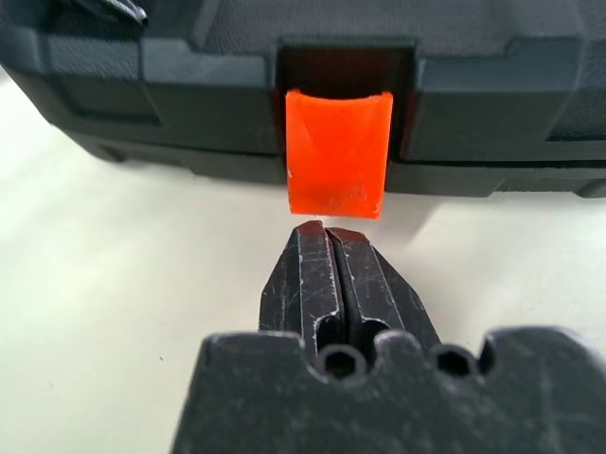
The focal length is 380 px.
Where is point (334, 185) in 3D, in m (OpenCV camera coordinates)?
(0.010, -0.011, 0.104)

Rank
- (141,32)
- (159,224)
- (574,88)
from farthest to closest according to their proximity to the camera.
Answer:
(159,224) > (141,32) > (574,88)

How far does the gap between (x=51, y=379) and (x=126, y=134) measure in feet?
0.278

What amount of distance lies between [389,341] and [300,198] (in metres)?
0.061

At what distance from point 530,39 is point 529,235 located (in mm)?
68

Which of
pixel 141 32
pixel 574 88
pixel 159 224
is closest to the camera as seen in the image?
pixel 574 88

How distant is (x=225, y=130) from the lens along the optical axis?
0.109 meters

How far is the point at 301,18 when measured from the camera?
0.316ft

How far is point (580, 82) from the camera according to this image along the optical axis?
0.083 metres

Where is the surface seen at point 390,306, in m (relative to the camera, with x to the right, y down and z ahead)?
(0.016, 0.015, 0.066)

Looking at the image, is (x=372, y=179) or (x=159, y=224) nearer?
(x=372, y=179)

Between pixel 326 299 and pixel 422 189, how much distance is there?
73 mm

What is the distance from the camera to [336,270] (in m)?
0.077

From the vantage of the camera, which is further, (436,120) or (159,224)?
(159,224)

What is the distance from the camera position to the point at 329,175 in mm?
103

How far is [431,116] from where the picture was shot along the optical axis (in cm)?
9.2

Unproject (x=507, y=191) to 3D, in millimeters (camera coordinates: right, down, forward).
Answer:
(71, -11, 127)

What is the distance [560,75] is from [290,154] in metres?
0.065

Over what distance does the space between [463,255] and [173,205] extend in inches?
4.24

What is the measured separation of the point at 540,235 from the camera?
5.02 inches

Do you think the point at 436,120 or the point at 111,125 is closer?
the point at 436,120

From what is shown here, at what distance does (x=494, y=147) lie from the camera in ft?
0.329

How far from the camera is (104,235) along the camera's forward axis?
0.144 meters
